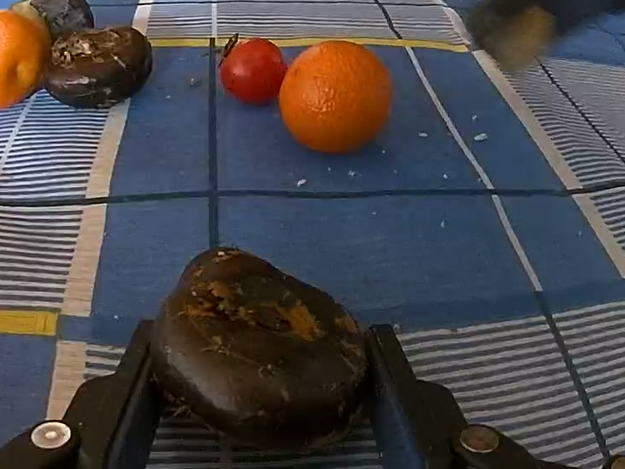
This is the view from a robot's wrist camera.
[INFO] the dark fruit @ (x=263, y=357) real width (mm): 44
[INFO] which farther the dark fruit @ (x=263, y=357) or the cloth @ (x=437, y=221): cloth
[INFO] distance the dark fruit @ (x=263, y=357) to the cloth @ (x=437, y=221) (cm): 9
